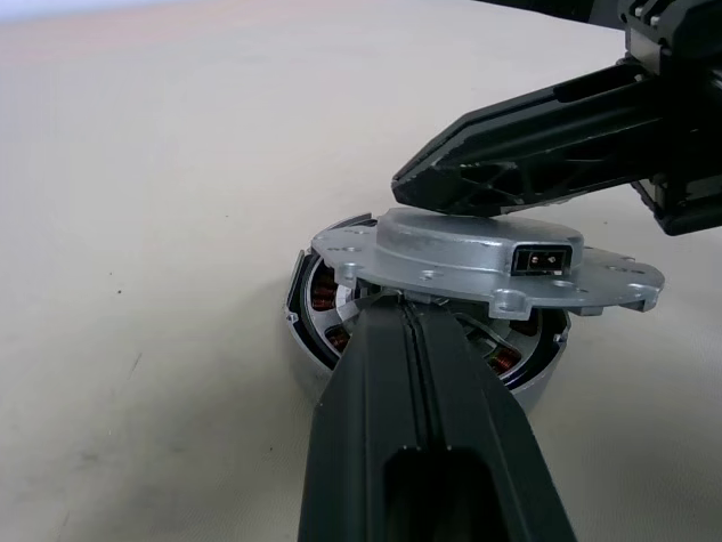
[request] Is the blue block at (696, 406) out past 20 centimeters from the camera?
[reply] No blue block in this image.
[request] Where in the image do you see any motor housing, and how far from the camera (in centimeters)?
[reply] (329, 339), 13.4 centimeters
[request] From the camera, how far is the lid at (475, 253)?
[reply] ~11.0 centimeters.
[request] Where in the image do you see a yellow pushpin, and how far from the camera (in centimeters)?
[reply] Not found.
